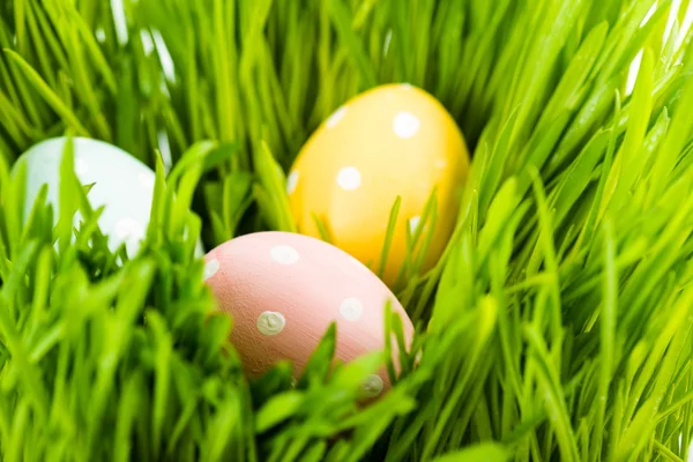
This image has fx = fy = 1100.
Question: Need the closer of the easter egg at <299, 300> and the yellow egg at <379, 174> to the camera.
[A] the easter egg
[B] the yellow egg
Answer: A

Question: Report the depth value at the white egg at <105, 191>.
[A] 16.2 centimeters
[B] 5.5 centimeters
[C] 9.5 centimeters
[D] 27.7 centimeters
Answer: D

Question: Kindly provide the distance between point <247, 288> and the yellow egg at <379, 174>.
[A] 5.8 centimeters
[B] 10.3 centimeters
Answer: A

